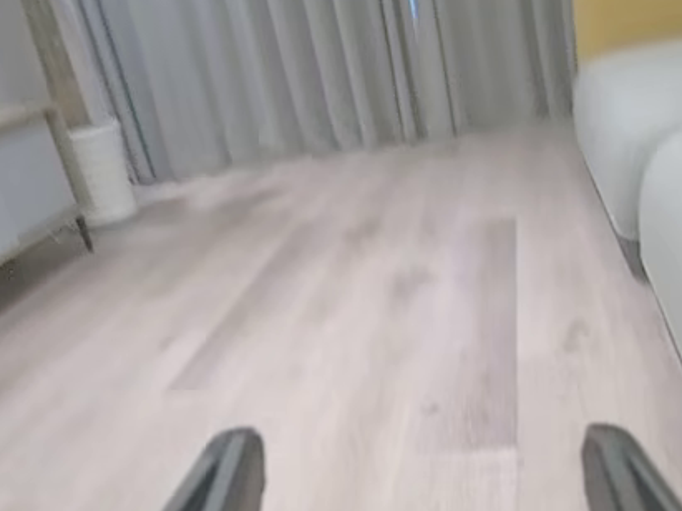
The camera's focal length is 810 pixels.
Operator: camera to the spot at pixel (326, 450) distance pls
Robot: 1.348 m
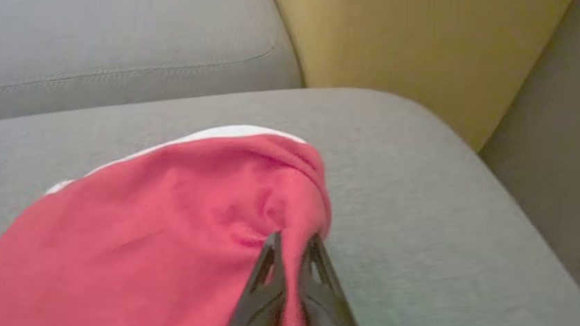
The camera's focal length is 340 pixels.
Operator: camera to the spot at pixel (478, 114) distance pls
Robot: 0.494 m
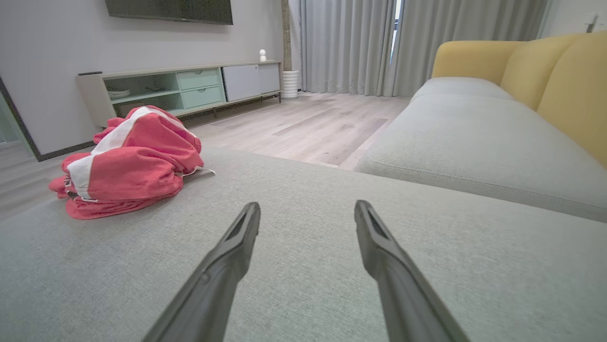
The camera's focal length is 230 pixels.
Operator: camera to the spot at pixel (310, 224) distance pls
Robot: 0.278 m
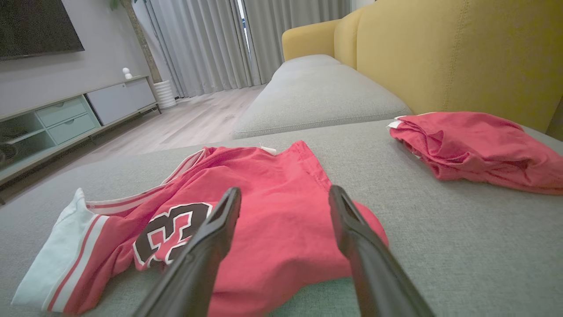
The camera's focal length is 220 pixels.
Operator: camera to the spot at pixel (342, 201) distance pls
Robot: 0.094 m
